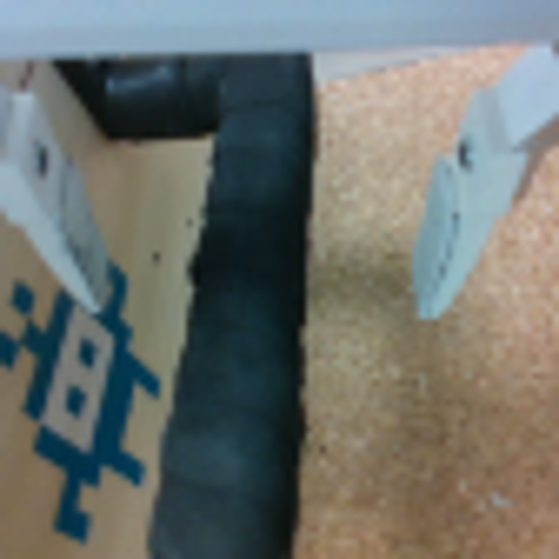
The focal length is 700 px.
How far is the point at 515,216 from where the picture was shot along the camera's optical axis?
33.6 cm

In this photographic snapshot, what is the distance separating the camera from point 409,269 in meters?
0.336

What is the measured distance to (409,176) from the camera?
0.365m

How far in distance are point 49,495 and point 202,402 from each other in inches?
3.07

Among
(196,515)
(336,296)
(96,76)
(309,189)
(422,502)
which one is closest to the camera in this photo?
(196,515)

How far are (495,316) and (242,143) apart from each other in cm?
16.5

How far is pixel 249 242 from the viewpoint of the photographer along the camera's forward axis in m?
0.177

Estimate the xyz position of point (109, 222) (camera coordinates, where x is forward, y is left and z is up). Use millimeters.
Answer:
(250, 63, 21)

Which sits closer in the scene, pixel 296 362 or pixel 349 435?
pixel 296 362

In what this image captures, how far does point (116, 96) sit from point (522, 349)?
19.3cm

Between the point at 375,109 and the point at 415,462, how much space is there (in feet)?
0.665

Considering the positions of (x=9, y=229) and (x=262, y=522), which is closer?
(x=262, y=522)

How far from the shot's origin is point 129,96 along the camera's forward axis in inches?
9.41

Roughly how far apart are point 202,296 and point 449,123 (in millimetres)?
242

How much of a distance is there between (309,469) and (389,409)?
4.2cm

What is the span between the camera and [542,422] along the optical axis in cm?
28.1

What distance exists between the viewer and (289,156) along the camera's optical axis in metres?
0.194

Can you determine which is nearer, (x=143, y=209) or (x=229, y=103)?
(x=229, y=103)

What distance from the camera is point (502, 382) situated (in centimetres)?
29.4

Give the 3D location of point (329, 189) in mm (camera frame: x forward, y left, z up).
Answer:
(379, -23, 49)

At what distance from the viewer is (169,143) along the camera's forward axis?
0.982ft

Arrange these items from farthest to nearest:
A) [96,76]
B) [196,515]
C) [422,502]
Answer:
[422,502]
[96,76]
[196,515]

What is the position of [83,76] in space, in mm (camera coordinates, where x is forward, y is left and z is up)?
(235, 68, 68)
